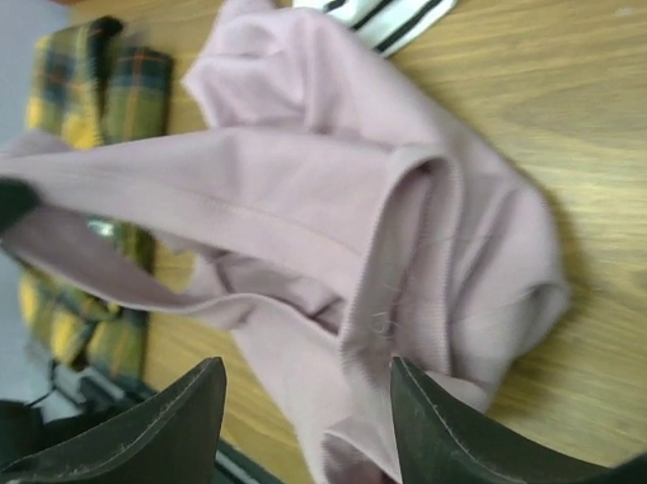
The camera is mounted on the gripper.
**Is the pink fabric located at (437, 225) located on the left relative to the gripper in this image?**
no

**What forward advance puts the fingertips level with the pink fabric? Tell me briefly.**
85 millimeters or so.

